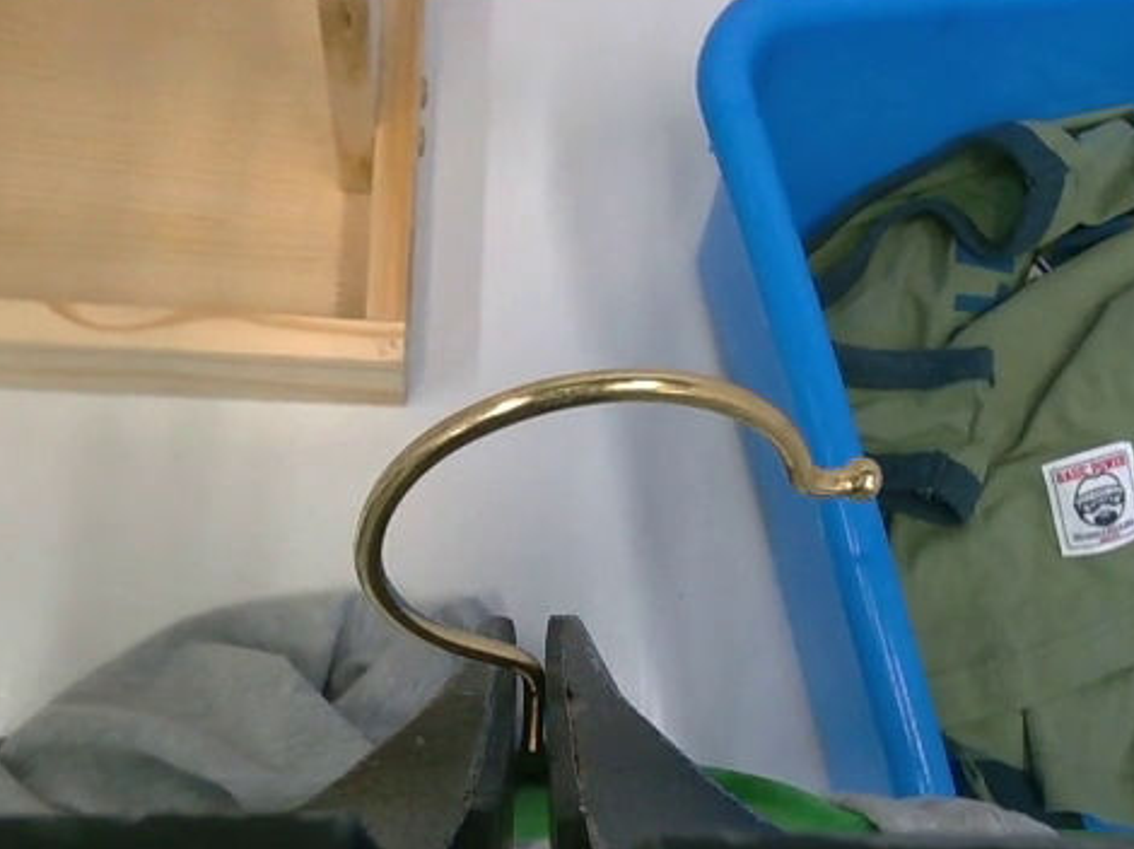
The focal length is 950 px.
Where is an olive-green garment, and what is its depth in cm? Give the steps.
Position in the image: (1055, 300)
Edge pixels: (1045, 124), (1045, 797)
Apparent span = 797 - 124 = 673 px
Real span: about 27.8 cm
Depth = focal length * real span / apparent span = 950 * 27.8 / 673 = 39.2 cm
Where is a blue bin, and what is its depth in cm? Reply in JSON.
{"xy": [836, 75], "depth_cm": 35.1}
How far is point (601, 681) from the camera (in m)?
0.118
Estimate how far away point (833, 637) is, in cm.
33.6
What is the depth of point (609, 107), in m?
0.443
